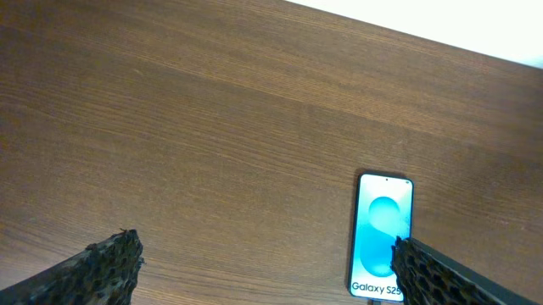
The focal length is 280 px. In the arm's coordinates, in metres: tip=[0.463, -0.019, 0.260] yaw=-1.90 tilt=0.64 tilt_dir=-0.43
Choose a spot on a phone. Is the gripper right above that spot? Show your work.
Phone: at (383, 213)
Spot straight below the gripper: (254, 216)
Gap right in the image ≈ 0.171 m
Gap up in the image ≈ 0.004 m
Image right, in the arm's axes = (cos(yaw), sin(yaw)) = (cos(-1.90), sin(-1.90)) = (-0.323, -0.946)
Image up, in the arm's axes = (-sin(yaw), cos(yaw)) = (0.946, -0.323)
Move = gap right × image right + gap up × image up = 0.171 × (-0.323, -0.946) + 0.004 × (0.946, -0.323) = (-0.051, -0.163) m
Goal = tip + move = (0.463, -0.019) + (-0.051, -0.163) = (0.412, -0.182) m
Distance to move = √((-0.051)² + (-0.163)²) = 0.171 m
Lined up (within 0.02 m)? 0.171 ≥ 0.02, so no
